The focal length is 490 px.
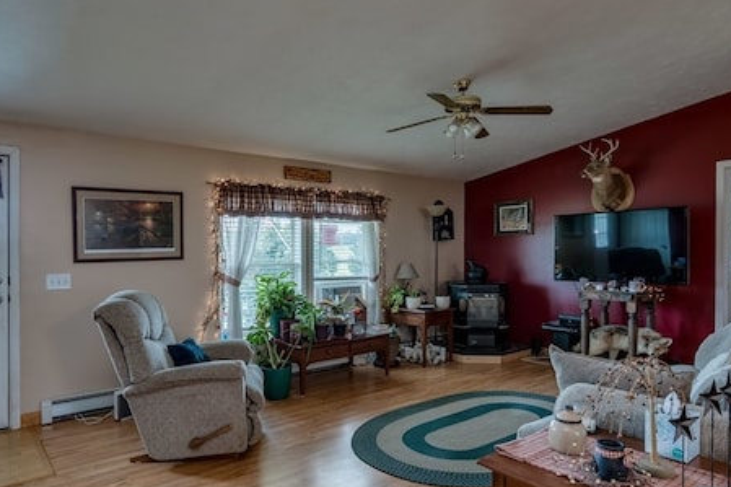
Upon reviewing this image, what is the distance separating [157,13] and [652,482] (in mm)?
2924

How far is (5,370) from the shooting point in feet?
11.6

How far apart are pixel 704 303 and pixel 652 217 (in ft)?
3.13

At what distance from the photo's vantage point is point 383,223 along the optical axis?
5.99 meters

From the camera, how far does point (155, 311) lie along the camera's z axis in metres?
3.71

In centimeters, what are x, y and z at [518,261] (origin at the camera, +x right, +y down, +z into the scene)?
(196, 24, 651)

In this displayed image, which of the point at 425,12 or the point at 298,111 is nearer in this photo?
the point at 425,12

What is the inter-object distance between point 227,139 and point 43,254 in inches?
70.3

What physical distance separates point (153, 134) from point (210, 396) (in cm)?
232

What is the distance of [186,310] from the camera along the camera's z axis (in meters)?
4.42

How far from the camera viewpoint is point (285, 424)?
12.3ft

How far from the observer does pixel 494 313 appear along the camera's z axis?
6130 millimetres

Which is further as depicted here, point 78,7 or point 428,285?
point 428,285

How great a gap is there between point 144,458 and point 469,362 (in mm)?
3820

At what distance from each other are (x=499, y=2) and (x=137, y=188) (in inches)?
124

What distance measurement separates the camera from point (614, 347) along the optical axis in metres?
5.31

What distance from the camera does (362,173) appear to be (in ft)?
19.3

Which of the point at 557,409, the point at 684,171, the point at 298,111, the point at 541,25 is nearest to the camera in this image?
the point at 557,409

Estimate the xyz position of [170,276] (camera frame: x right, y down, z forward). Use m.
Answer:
(-1.78, 0.30, 4.33)

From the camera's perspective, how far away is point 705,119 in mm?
4976

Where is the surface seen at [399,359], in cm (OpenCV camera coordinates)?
(39, 138, 585)

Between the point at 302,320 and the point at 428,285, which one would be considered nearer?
the point at 302,320

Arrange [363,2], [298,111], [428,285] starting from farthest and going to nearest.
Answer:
[428,285] > [298,111] > [363,2]
